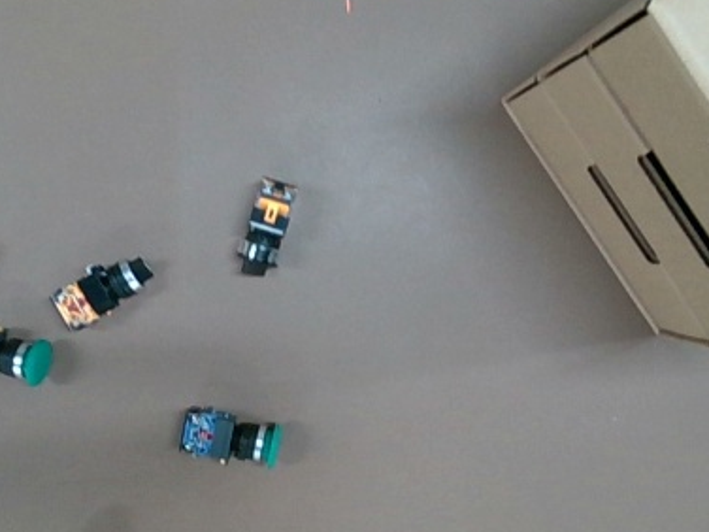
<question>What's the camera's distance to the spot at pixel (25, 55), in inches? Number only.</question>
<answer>22.6</answer>
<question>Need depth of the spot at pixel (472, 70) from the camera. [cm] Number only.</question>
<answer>60.6</answer>
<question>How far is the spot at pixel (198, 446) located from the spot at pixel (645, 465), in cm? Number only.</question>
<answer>38.4</answer>
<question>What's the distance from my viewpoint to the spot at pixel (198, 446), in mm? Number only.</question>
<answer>569</answer>
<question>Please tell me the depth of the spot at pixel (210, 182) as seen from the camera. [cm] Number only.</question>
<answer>59.1</answer>
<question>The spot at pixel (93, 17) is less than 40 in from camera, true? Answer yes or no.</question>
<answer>yes</answer>
